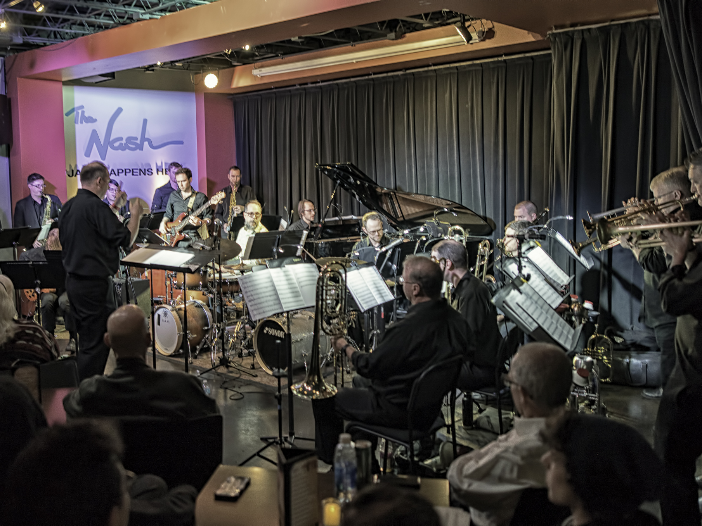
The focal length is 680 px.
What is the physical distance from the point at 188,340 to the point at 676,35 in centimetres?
477

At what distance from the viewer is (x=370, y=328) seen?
21.7 ft

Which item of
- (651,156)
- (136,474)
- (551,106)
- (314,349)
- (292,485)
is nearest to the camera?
(292,485)

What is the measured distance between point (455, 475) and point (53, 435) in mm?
1202

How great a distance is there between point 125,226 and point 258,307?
1684 mm

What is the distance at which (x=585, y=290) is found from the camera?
22.5ft

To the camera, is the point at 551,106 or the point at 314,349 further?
the point at 551,106

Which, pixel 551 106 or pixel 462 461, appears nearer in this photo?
pixel 462 461

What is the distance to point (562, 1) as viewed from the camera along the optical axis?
5.67m

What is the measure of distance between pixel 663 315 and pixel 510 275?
1.08 metres

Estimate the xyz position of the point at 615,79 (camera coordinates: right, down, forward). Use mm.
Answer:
(2508, -1745, 6447)

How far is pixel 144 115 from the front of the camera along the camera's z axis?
1145 centimetres

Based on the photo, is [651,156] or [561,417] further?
[651,156]

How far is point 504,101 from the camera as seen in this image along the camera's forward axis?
8432 millimetres

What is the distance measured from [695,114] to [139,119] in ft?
30.3

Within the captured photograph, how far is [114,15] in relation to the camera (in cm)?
871

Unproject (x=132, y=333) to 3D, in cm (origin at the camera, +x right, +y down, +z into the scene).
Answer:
(-88, 28, 277)

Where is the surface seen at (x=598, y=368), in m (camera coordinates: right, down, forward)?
(1.99, 0.85, 5.46)

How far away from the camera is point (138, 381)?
262 centimetres

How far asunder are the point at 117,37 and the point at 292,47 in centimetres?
274

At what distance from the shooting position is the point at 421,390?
3283mm

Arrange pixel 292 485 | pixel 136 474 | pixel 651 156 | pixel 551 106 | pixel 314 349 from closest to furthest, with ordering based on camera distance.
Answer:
pixel 292 485 < pixel 136 474 < pixel 314 349 < pixel 651 156 < pixel 551 106

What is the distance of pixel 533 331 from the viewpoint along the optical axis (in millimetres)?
4034
